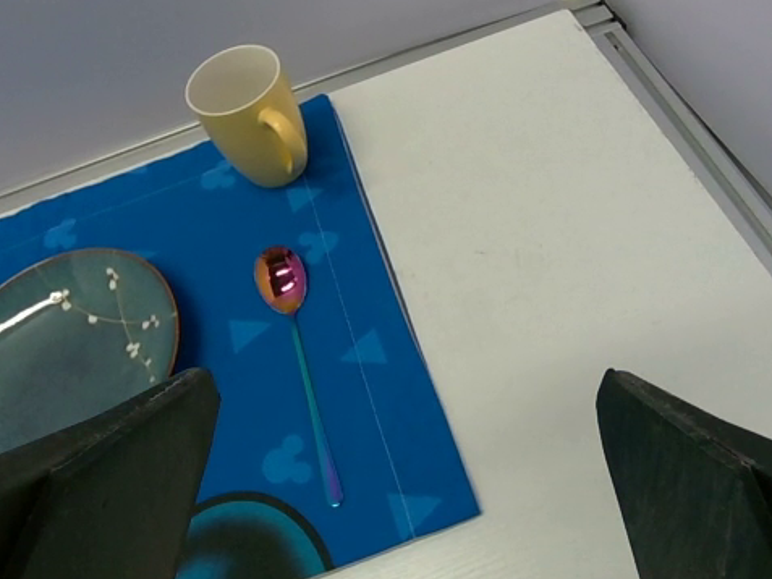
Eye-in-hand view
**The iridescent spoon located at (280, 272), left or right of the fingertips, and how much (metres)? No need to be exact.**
left: 0.10 m

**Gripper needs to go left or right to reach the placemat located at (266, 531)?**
left

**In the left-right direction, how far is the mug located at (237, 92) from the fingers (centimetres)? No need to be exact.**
left: 14 cm

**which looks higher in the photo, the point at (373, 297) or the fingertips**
the point at (373, 297)

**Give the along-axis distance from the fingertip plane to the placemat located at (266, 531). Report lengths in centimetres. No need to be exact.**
roughly 7 cm

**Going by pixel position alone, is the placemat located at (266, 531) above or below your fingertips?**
below

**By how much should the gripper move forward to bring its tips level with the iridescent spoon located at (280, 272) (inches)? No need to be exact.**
roughly 10 in

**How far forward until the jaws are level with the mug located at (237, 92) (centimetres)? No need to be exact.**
roughly 39 cm

